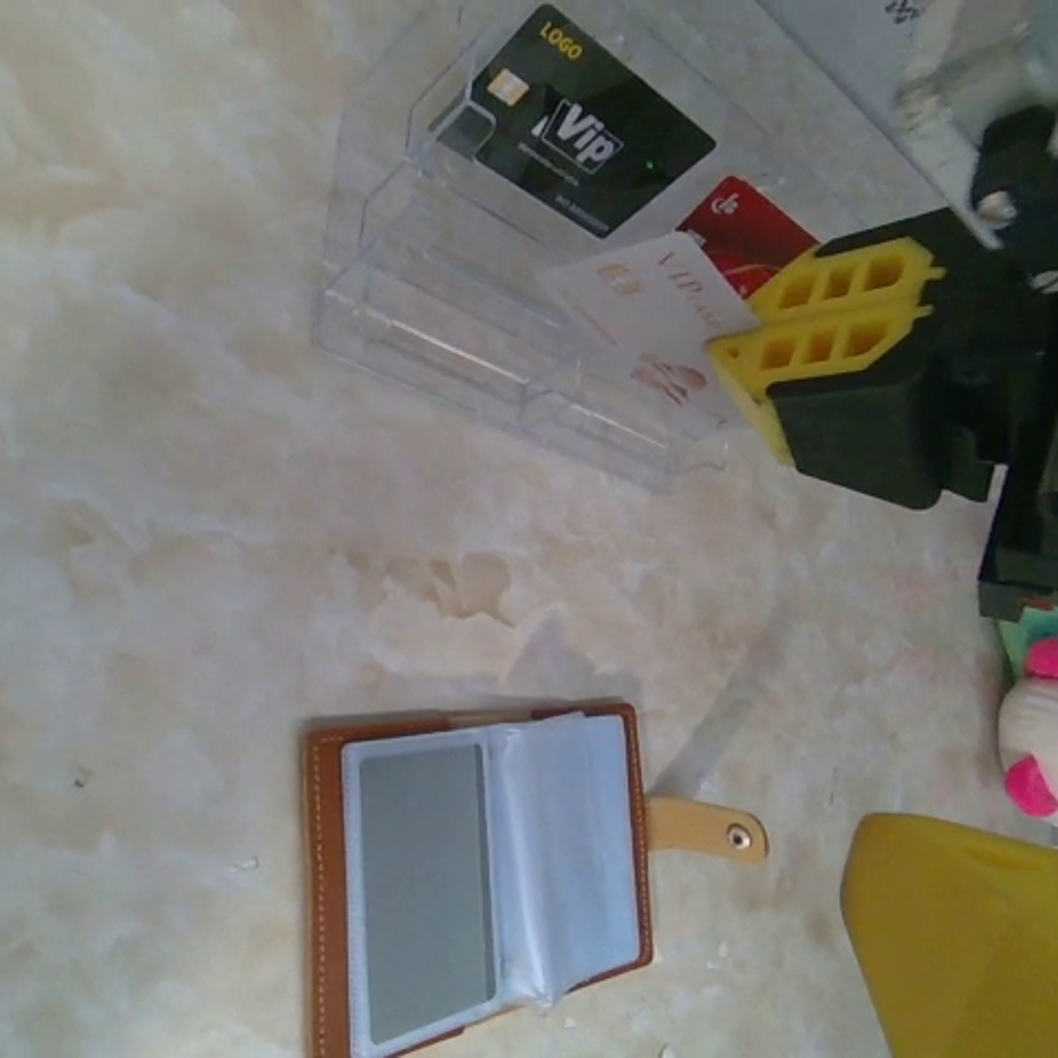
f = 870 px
The width of the black card at <587, 137> is five centimetres.
When the black card at <587, 137> and the pale VIP card at <651, 303> are compared by camera distance, the farther is the black card.
